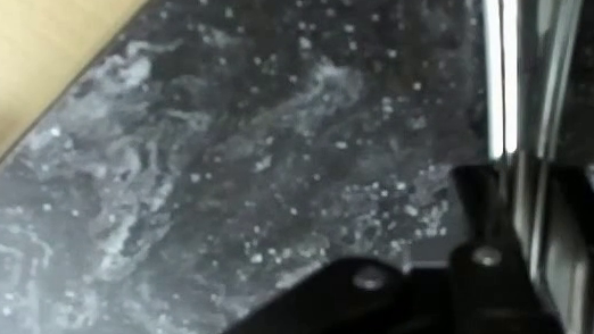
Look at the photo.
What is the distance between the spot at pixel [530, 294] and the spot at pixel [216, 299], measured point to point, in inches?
About 3.6 inches.
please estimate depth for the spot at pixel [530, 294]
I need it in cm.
11.5 centimeters, roughly.
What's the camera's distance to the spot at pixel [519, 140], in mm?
Estimated at 166 millimeters.
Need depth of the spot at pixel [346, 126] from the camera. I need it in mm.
Approximately 172 millimeters.
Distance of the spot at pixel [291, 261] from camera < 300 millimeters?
yes
